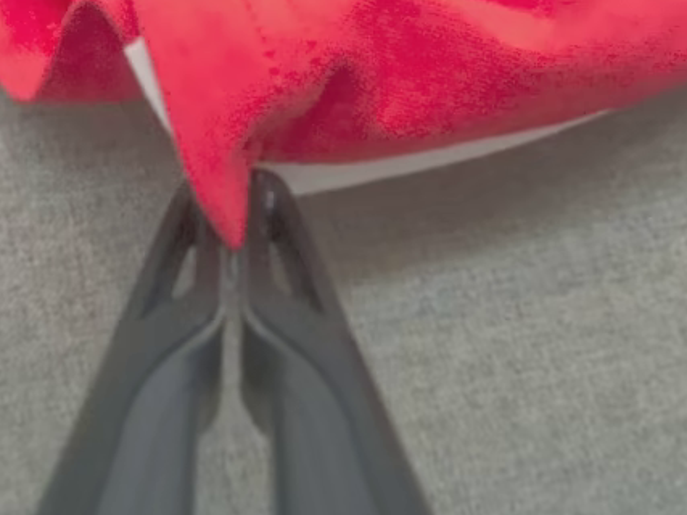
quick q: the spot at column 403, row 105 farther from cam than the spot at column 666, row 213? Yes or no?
no
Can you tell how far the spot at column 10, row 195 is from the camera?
129 mm
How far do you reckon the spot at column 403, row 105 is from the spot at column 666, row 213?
75 mm
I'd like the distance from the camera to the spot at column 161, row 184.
138 mm
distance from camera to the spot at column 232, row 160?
101 mm
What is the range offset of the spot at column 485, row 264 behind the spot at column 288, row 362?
76 mm
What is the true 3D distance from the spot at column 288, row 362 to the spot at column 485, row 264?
82 mm
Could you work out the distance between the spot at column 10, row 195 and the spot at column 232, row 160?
51 mm
